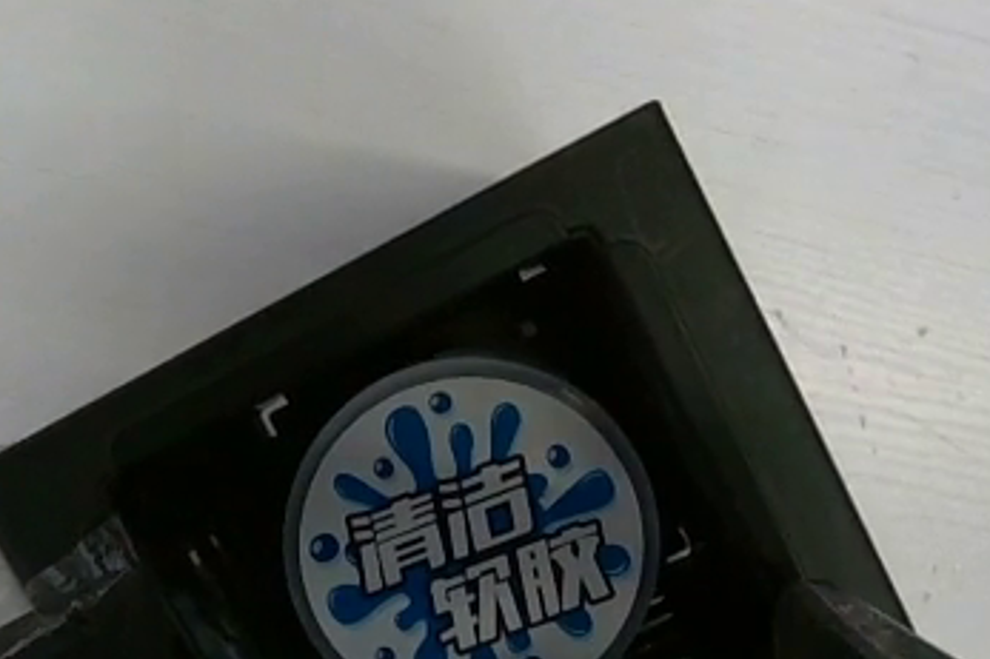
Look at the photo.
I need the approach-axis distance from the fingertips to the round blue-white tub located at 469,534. 3.0 cm
